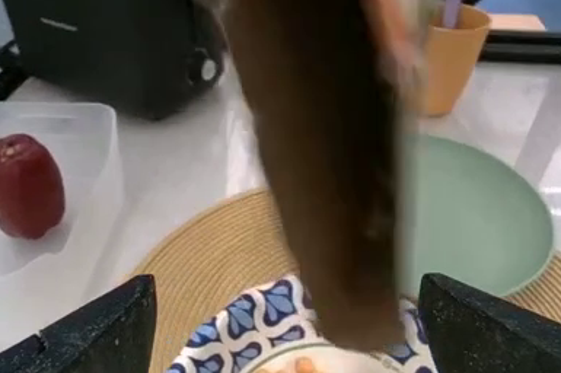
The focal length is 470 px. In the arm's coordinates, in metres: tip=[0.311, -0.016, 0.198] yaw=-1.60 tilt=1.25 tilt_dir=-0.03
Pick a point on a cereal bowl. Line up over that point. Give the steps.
Cereal bowl: pixel (260, 335)
Going straight down, the gripper lands: below the image
Gap right in the image ≈ -0.002 m
Gap up in the image ≈ 0.112 m
Image right, in the arm's axes = (cos(yaw), sin(yaw)) = (cos(-1.60), sin(-1.60)) = (-0.029, -1.000)
Image up, in the arm's axes = (-sin(yaw), cos(yaw)) = (1.000, -0.029)
Move = gap right × image right + gap up × image up = -0.002 × (-0.029, -1.000) + 0.112 × (1.000, -0.029) = (0.112, -0.001) m
Goal = tip + move = (0.311, -0.016) + (0.112, -0.001) = (0.423, -0.017) m
Distance to move = √(0.112² + (-0.001)²) = 0.112 m
Lined up to begin with (within 0.02 m)? 0.112 ≥ 0.02, so no
